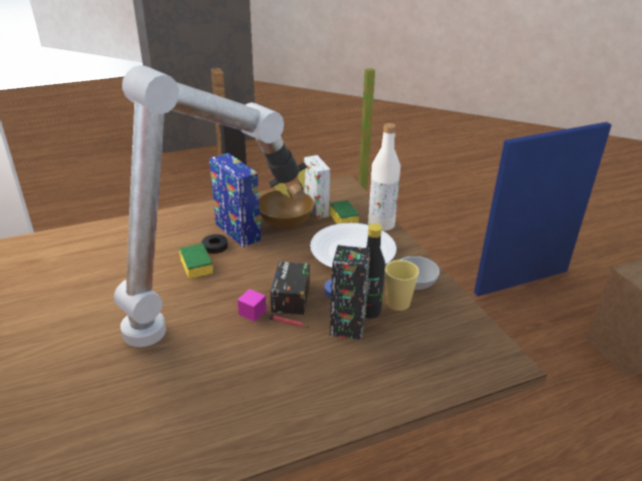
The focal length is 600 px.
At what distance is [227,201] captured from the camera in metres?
1.60

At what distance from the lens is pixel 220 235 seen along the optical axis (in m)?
1.62

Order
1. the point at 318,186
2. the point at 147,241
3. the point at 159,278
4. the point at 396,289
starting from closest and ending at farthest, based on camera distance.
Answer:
1. the point at 147,241
2. the point at 396,289
3. the point at 159,278
4. the point at 318,186

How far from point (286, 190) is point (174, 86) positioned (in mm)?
466

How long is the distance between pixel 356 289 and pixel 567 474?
1354 mm

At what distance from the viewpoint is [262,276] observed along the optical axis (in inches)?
59.48

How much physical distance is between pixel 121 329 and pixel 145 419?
238 mm

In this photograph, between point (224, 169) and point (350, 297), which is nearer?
point (350, 297)

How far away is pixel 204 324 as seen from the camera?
1358 mm

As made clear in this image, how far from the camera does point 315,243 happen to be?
1605 millimetres

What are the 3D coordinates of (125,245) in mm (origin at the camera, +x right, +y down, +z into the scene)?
(-525, 12, 1616)

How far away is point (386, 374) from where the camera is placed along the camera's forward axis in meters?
1.24

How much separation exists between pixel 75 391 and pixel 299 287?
51.2 centimetres

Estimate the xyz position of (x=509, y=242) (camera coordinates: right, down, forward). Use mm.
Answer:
(869, 7, 2773)

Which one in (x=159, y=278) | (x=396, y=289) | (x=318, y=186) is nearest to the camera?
(x=396, y=289)

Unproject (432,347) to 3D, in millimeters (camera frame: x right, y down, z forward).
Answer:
(244, 233, 1308)

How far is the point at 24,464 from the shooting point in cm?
104.8

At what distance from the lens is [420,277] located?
1.51m

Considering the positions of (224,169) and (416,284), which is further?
(224,169)

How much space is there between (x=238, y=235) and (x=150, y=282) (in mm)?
399

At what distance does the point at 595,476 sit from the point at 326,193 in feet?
4.55

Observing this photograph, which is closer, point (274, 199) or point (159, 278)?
point (159, 278)

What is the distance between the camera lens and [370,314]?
1.38 meters
